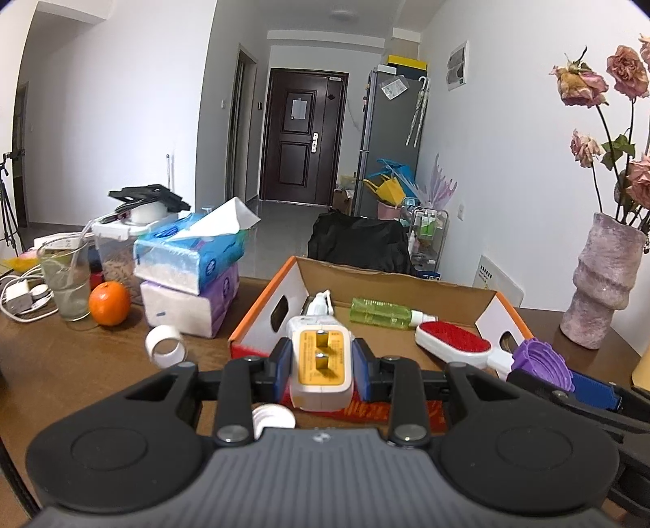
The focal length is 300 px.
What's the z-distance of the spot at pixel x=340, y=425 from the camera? Estimated at 262 millimetres.
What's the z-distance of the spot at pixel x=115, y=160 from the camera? Estimated at 2293 millimetres.
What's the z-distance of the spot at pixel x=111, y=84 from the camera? Estimated at 1982 millimetres.
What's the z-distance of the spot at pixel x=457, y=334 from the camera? Estimated at 347 millimetres.
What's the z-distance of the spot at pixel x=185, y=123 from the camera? Estimated at 2196 millimetres.
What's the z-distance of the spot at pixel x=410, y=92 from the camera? Estimated at 2444 millimetres.
